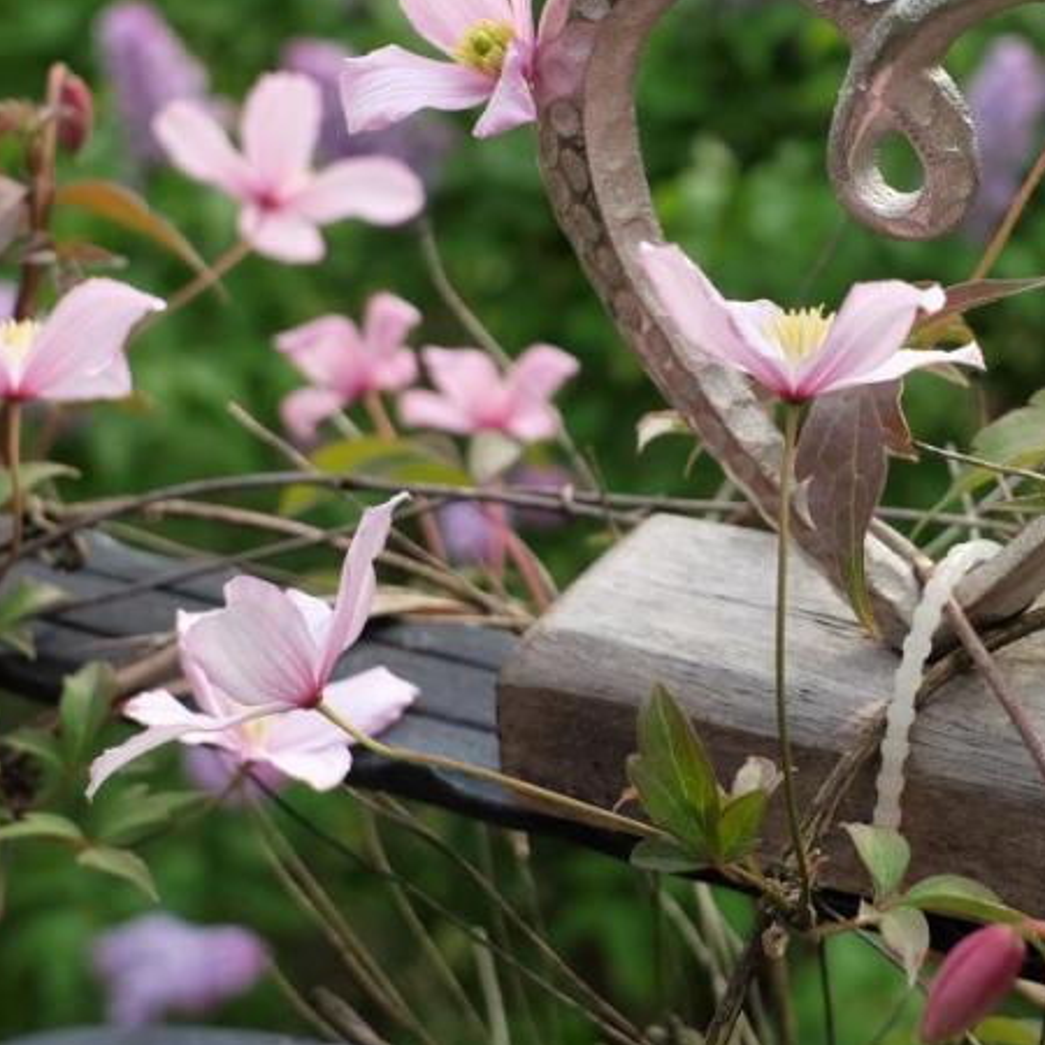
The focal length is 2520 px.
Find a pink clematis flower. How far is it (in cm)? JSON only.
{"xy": [800, 333], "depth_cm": 38.1}
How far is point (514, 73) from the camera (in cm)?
42.2
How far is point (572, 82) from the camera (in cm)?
42.5
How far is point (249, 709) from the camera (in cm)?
39.2
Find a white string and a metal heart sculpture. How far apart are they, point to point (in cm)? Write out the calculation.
White string: at (918, 669), depth ≈ 40.4 cm
Metal heart sculpture: at (948, 154), depth ≈ 39.8 cm
Gap in the image plane ≈ 8.2 cm
Depth gap = 40.4 − 39.8 = 0.6 cm
Total distance = √(gap in the image plane² + depth gap²) = √(8.2² + 0.6²) = 8.2 cm
